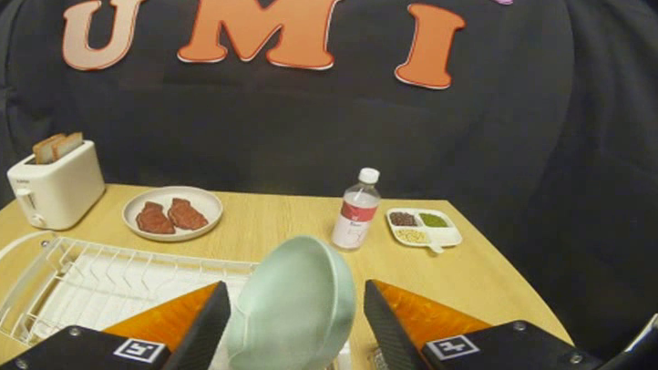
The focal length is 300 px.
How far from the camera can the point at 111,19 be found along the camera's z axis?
458 millimetres

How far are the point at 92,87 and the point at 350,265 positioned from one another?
765mm

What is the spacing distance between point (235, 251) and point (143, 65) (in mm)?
527

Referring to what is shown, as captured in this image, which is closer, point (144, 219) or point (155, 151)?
point (144, 219)

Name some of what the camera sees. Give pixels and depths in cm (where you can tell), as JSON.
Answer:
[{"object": "pale green plate", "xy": [293, 314]}, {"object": "white toaster", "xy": [56, 187], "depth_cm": 35.0}, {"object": "white wire dish rack", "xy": [79, 287]}, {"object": "small clear bottle", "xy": [356, 210]}]

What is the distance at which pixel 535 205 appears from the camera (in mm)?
862

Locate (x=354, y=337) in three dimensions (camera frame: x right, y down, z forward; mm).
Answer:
(42, 235, 354)

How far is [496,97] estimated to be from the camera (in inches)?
27.82

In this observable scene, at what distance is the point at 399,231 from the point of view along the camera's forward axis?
632 millimetres

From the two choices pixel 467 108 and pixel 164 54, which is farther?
pixel 467 108

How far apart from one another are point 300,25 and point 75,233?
677 millimetres

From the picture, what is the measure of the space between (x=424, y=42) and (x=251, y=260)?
66.0 centimetres

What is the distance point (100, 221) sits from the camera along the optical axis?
0.47 meters

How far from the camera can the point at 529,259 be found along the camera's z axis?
0.86 metres

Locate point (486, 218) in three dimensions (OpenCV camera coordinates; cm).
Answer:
(53.7, 12.6, 90.9)

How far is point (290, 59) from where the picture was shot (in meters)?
0.60

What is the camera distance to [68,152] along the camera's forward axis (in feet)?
1.32

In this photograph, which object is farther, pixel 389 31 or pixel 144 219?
pixel 389 31
